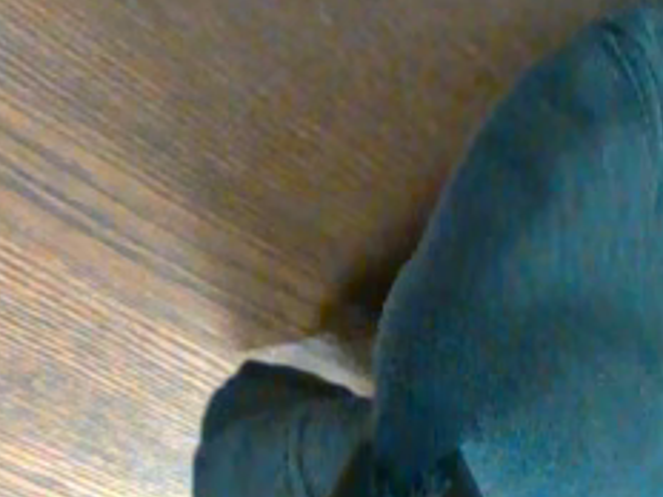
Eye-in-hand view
From the lens, point x=161, y=267 is about 27.3 cm away.
Seen from the camera, point x=64, y=424 lies at a depth of 27.3 cm.
In camera coordinates, point x=118, y=98 has a depth of 26.2 cm.
